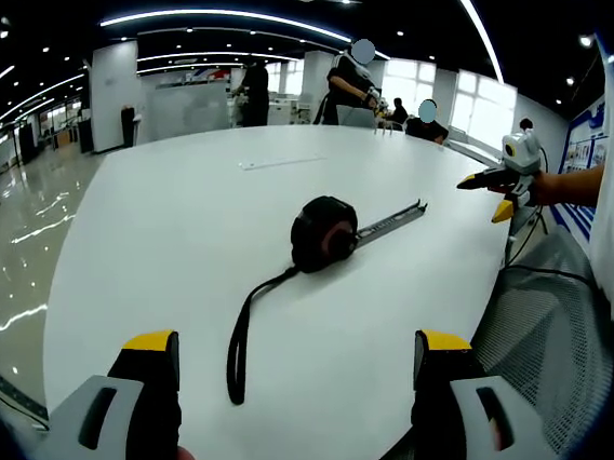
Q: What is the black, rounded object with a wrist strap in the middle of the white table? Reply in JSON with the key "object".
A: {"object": "tape measure"}
Q: distance from camera to the point at 360,230 in centimeters? Number only.
A: 35.7
Q: How far off is the point at 396,79 from whoever took this picture in centimeters? Number only.
A: 484.7
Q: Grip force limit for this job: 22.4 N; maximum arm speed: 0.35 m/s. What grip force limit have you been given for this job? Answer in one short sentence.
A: The grip force limit is 22.4 N.
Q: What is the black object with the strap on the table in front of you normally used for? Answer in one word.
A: Measuring
Q: In terms of depth, which comes first from the camera: the spot at pixel 324,233 or the point at 342,127?
A: spot at pixel 324,233
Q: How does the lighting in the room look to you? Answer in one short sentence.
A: The room is lit by bright ceiling strips and spotlights, with bright windows at the back.
